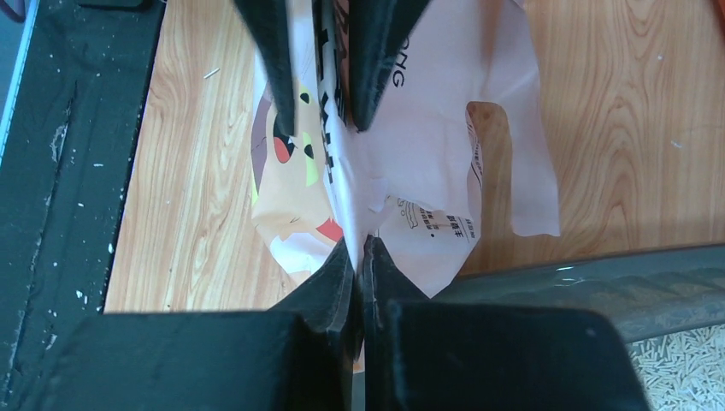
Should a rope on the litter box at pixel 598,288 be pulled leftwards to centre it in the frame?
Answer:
yes
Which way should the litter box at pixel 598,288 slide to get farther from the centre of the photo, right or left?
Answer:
right
